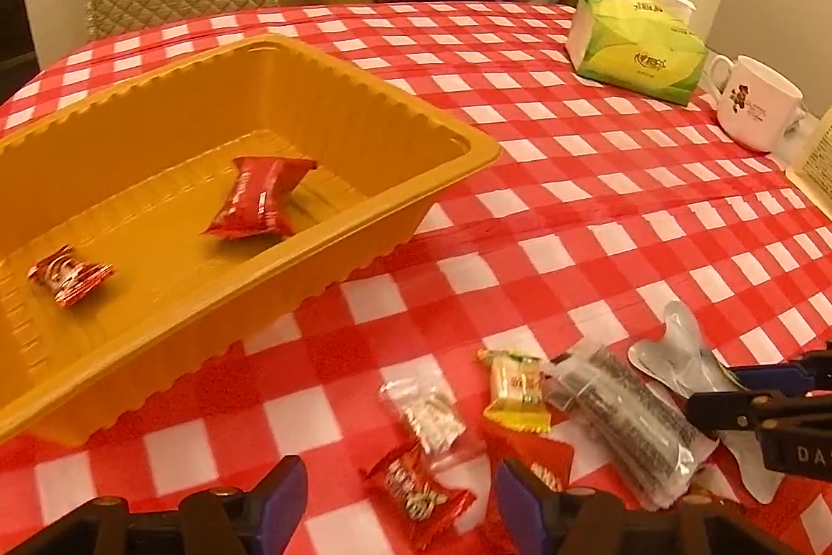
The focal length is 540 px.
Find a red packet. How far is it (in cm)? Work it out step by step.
Pixel: (426, 505)
Opposite edges: (390, 451), (448, 527)
Size in the image = √((448 − 390)² + (527 − 451)²) = 96 px
Real size ≈ 3.7 cm
Depth = focal length × real size / size in the image = 540 × 3.7 / 96 = 20.8 cm
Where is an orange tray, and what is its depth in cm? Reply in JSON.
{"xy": [123, 175], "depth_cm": 30.4}
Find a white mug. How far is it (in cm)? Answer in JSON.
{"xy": [757, 100], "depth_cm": 42.4}
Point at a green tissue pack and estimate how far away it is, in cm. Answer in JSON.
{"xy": [625, 39], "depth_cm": 44.7}
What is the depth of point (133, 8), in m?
0.855
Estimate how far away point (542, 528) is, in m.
0.095
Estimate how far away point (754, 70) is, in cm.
45.0
